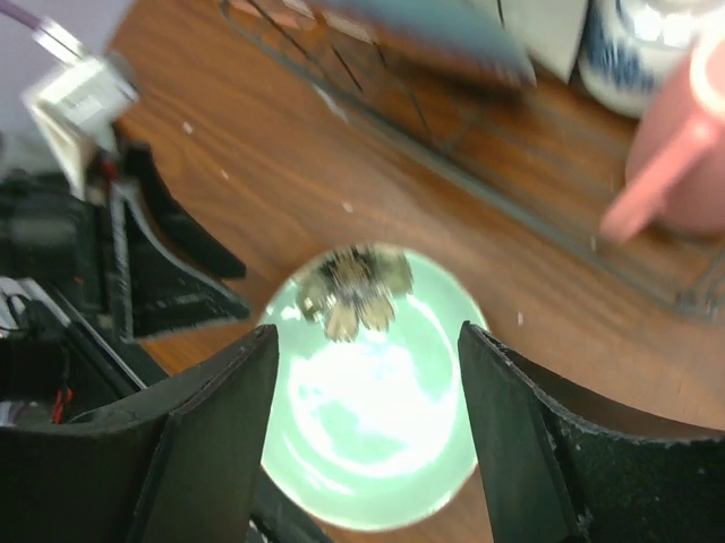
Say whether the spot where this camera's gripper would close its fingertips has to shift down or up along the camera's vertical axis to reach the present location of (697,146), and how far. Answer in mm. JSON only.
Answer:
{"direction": "up", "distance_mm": 77}

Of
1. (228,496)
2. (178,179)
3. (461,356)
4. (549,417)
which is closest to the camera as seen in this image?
(549,417)

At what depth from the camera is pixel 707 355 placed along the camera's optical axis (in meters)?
0.28

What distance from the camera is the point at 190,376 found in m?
0.10

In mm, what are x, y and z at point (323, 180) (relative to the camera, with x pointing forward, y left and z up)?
(410, 44, 90)

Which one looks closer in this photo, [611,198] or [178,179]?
[611,198]

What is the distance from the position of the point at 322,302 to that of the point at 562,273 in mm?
182

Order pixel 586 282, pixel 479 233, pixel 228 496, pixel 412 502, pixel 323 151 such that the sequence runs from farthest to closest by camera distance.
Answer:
pixel 323 151
pixel 479 233
pixel 586 282
pixel 412 502
pixel 228 496

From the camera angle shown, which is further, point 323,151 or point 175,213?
point 323,151

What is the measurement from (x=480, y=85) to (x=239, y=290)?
0.28 meters

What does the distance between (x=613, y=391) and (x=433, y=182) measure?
0.669 feet

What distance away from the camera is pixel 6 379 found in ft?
1.35

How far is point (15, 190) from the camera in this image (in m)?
0.25

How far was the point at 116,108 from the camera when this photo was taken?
229 millimetres

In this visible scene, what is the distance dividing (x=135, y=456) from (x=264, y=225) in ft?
1.24

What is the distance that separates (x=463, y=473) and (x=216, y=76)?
469 millimetres

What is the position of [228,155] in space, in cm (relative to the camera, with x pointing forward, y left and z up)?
(46.1, 14.9, 12.8)

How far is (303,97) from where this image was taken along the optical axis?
0.44m

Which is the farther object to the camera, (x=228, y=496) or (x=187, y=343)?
(x=187, y=343)

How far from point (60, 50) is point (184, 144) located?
0.28m

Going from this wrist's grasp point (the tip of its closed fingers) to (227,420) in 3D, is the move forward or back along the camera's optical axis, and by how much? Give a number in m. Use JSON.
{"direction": "back", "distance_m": 0.052}

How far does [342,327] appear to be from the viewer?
1.144ft

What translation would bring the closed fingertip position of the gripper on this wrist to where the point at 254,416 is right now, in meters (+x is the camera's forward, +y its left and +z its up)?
(-0.030, 0.030, -0.019)

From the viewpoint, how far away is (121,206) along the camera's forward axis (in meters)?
0.24

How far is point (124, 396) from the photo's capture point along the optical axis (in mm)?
444

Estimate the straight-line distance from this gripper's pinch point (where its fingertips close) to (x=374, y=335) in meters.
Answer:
0.19

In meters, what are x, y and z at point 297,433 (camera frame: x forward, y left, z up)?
(0.342, 0.057, -0.120)
